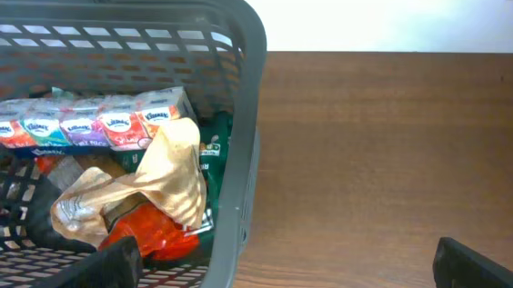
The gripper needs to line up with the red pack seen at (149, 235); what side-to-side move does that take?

Left 6.9 in.

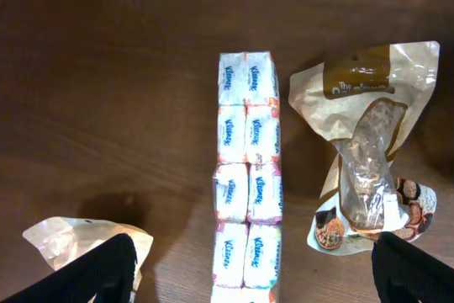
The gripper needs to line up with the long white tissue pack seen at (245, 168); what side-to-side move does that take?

Left 0.6 in.

